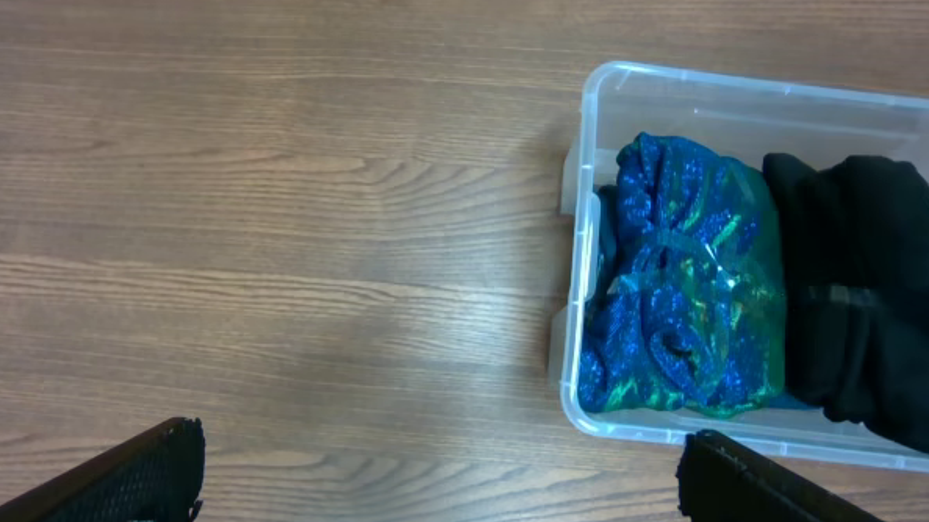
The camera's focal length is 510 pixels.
- hand-frame displacement to the container at pixel (x=751, y=117): Right 254 mm, then up 0 mm, then forward 364 mm.
